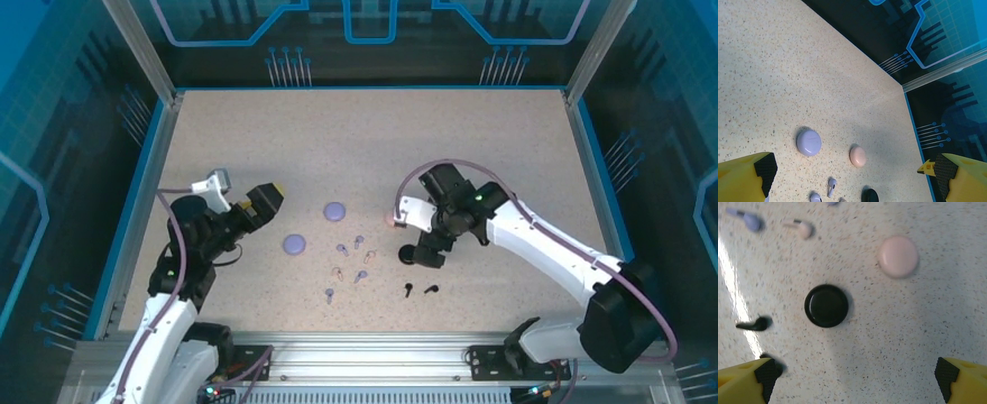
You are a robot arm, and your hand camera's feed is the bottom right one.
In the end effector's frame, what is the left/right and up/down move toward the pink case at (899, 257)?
right 50 mm; up 38 mm
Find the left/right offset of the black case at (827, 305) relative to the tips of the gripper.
left 30 mm
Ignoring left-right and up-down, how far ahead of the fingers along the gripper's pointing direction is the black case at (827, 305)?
93 mm
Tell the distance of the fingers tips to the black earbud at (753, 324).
139 mm
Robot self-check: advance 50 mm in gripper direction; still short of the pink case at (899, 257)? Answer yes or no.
yes
